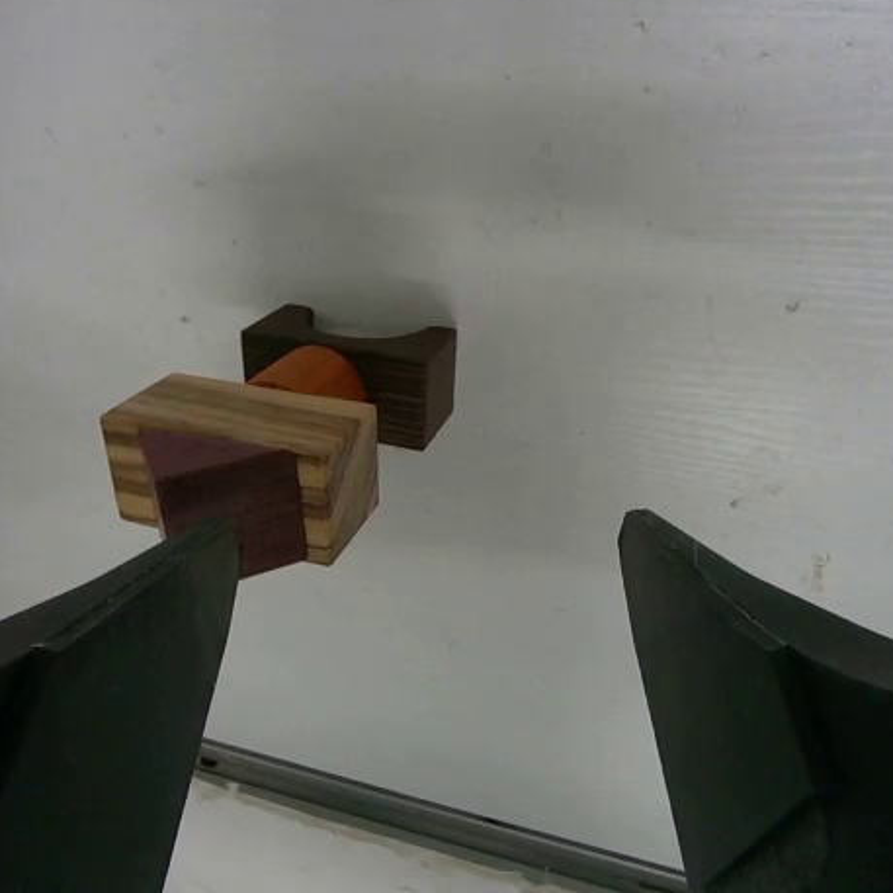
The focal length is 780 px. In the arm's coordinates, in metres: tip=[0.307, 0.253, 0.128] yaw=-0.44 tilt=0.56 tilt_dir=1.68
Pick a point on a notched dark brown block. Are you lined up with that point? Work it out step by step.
Notched dark brown block: at (393, 370)
Where the gripper would land: (540, 371)
Gap right in the picture ≈ -0.035 m
Gap up in the picture ≈ 0.007 m
Picture right, in the arm's axes = (cos(yaw), sin(yaw)) = (cos(-0.44), sin(-0.44)) = (0.905, -0.426)
Picture up, in the arm's axes = (-sin(yaw), cos(yaw)) = (0.426, 0.905)
Move = gap right × picture right + gap up × picture up = -0.035 × (0.905, -0.426) + 0.007 × (0.426, 0.905) = (-0.029, 0.021) m
Goal = tip + move = (0.307, 0.253) + (-0.029, 0.021) = (0.278, 0.274) m
Distance to move = √((-0.029)² + 0.021²) = 0.036 m
Lined up (within 0.02 m)? 0.036 ≥ 0.02, so no
